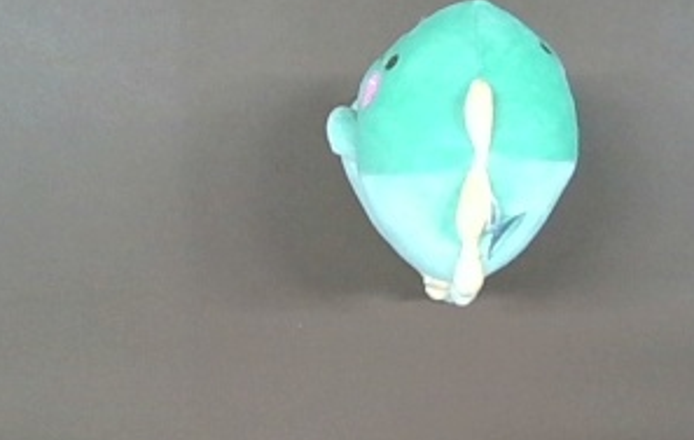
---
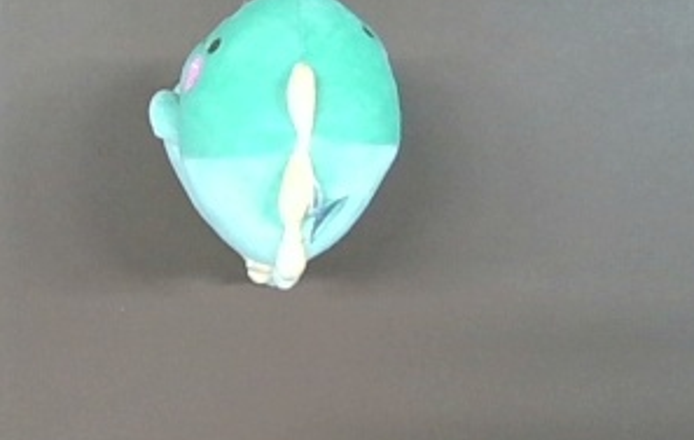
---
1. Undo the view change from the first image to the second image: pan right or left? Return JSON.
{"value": "left"}
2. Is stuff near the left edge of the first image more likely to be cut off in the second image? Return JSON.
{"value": "yes"}
